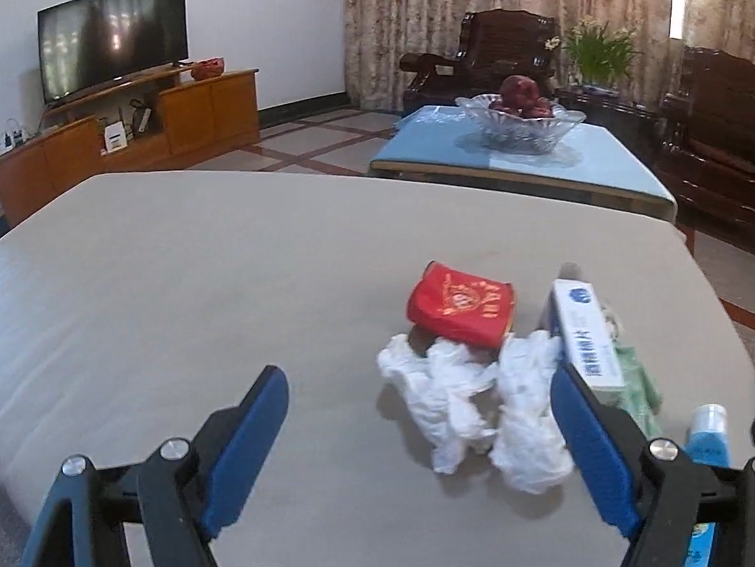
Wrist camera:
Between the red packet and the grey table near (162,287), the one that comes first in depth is the red packet.
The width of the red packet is 0.079 m.
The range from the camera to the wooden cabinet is 2.074 m.
